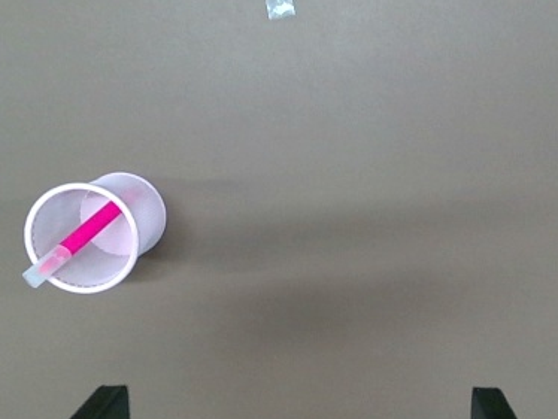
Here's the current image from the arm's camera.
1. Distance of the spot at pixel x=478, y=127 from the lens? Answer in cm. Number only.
52.3
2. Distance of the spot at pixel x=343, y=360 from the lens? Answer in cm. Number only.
58.0
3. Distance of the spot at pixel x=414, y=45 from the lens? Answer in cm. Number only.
51.3
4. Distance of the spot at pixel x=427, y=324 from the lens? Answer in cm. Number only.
56.5
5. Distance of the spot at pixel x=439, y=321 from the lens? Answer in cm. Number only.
56.4
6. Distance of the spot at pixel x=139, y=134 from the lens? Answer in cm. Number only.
55.3
